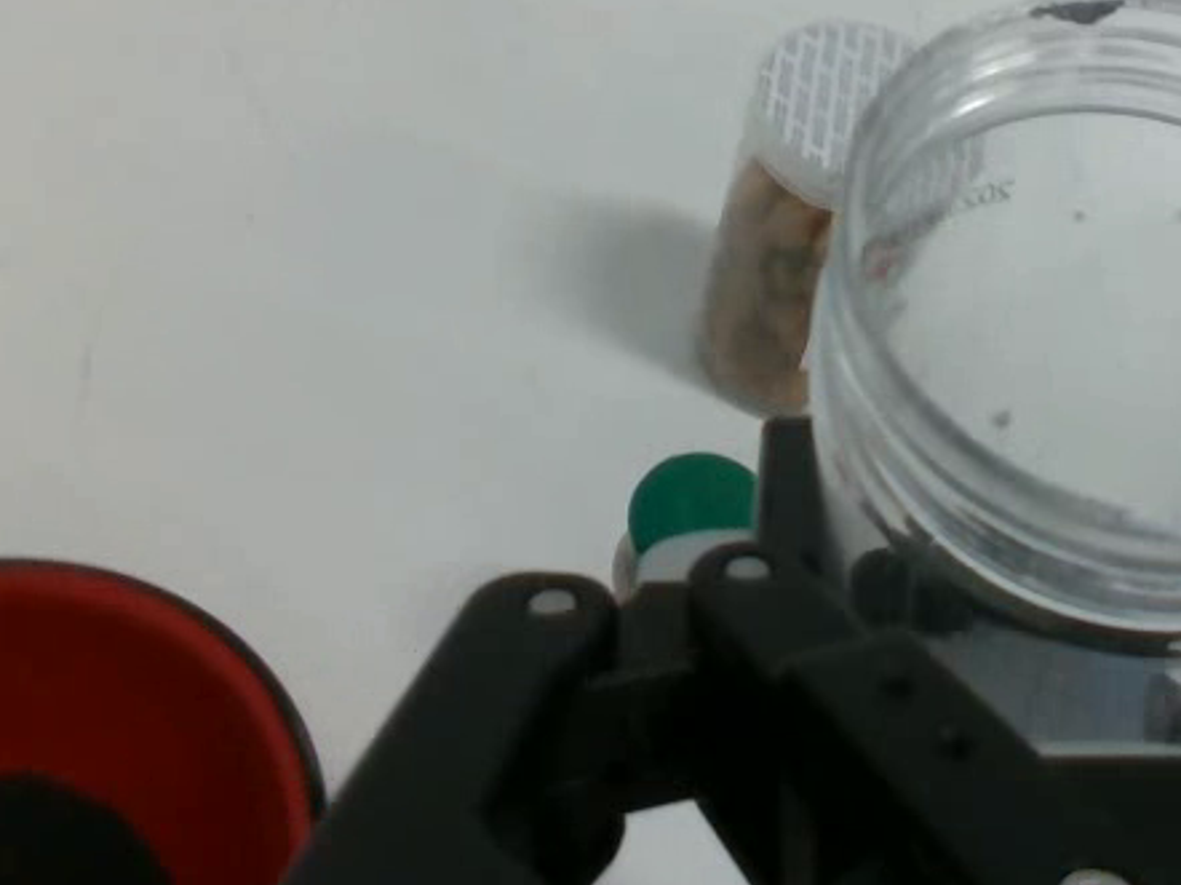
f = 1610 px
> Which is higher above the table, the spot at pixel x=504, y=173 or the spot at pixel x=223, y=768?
the spot at pixel x=223, y=768
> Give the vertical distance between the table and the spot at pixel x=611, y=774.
approximately 29 centimetres
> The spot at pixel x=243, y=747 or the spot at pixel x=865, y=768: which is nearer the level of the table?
the spot at pixel x=243, y=747
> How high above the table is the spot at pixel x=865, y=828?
approximately 33 centimetres
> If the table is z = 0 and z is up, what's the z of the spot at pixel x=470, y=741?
approximately 31 centimetres
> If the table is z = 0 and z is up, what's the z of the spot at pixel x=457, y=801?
approximately 32 centimetres
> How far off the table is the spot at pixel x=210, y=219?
approximately 0 centimetres
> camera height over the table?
approximately 43 centimetres
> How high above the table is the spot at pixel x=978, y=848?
approximately 34 centimetres
